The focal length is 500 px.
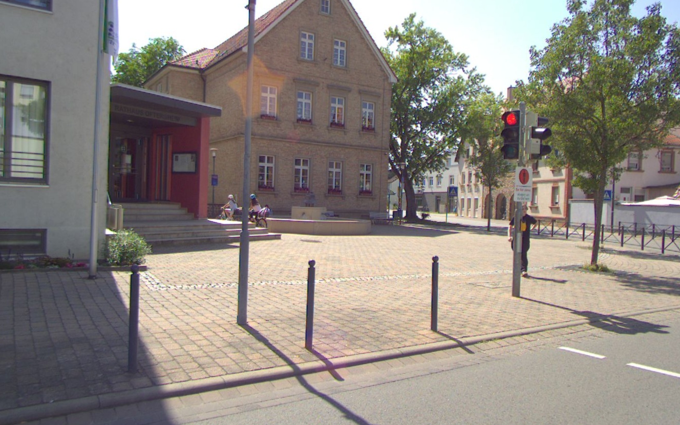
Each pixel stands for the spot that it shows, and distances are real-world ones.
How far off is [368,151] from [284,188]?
22.9ft

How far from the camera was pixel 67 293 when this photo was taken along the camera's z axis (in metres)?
6.89

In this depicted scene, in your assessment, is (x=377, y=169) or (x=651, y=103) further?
(x=377, y=169)

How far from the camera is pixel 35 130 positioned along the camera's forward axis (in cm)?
980

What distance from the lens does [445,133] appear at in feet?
136

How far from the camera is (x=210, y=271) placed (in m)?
9.39

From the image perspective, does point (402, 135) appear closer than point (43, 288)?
No

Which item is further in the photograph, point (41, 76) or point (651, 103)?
point (651, 103)

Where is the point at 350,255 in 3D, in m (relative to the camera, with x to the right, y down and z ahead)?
(0.25, 1.07, 13.05)

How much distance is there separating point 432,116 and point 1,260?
3543cm

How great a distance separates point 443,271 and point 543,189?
1591 inches

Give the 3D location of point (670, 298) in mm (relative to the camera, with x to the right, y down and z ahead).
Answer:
(5810, 1460, 9244)

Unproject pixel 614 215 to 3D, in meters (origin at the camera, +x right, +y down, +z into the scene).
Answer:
(20.10, 0.22, 38.30)

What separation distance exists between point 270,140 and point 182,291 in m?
23.9

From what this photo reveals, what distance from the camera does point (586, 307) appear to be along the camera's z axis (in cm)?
798

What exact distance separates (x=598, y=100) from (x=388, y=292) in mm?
8743

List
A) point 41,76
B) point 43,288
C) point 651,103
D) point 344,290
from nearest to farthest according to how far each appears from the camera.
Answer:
point 43,288 < point 344,290 < point 41,76 < point 651,103

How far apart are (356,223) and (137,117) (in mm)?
10405

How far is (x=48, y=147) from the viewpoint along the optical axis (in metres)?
9.51

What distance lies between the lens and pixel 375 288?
8.79 metres

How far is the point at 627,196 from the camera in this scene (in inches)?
1786

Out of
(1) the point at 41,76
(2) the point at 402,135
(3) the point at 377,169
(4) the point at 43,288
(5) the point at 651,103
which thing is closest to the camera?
(4) the point at 43,288

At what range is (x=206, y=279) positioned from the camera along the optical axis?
28.3ft
